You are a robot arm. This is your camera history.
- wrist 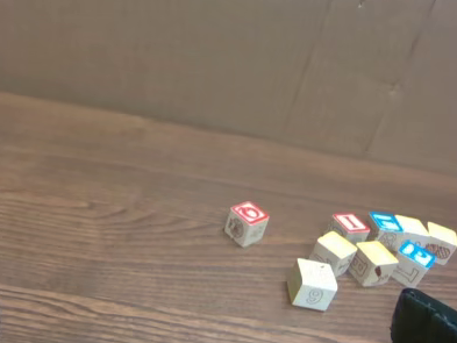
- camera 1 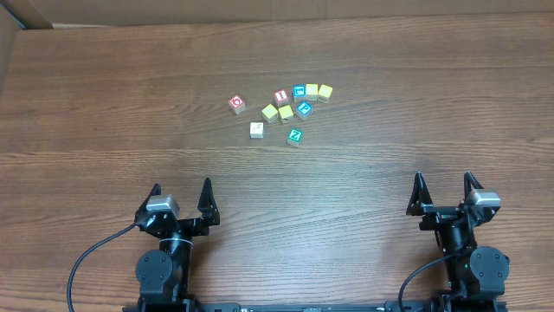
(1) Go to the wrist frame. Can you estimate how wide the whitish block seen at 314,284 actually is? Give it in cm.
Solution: 4.1 centimetres
